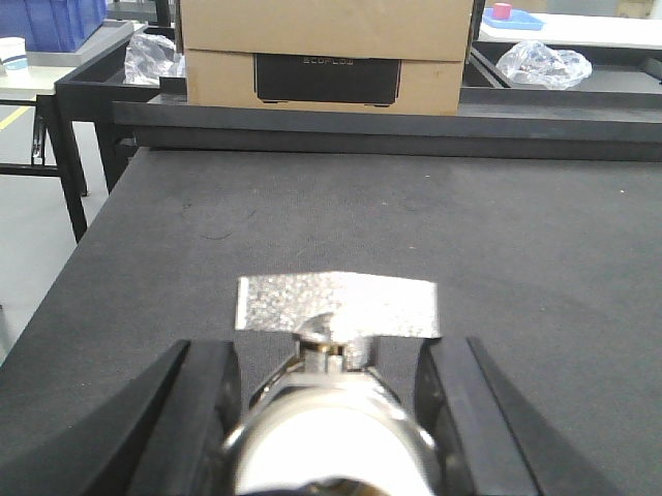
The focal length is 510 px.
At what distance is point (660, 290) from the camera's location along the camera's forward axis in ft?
2.017

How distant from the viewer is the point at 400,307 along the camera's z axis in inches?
4.25

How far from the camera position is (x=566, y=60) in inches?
60.73

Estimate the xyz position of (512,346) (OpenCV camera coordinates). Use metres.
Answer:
(0.200, 0.125, 0.531)

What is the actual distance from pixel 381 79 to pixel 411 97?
6.1 cm

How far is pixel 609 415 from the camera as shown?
459mm

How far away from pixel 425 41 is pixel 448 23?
0.043 metres

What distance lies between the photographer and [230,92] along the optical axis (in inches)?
33.28

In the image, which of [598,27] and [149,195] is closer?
[149,195]

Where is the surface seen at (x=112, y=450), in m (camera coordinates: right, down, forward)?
(-0.029, 0.032, 0.072)

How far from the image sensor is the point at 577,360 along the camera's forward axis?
517mm

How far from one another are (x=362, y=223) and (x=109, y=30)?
1255 millimetres

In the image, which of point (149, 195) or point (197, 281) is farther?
point (149, 195)

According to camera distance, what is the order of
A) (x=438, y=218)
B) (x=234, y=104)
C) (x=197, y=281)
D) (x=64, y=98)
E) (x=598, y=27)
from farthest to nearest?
1. (x=598, y=27)
2. (x=64, y=98)
3. (x=234, y=104)
4. (x=438, y=218)
5. (x=197, y=281)

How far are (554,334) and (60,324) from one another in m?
0.518

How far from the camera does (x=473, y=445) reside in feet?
0.250

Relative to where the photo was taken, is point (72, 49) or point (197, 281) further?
point (72, 49)

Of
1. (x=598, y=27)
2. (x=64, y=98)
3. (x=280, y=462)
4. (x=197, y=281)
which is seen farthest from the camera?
(x=598, y=27)

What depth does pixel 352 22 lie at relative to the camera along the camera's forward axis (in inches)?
31.50

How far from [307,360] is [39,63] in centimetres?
154.2

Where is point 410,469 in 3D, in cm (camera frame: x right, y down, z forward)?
(1.4, 3.8, 8.1)

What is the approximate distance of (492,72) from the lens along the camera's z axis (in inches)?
50.73

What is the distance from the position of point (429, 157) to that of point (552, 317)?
415 mm
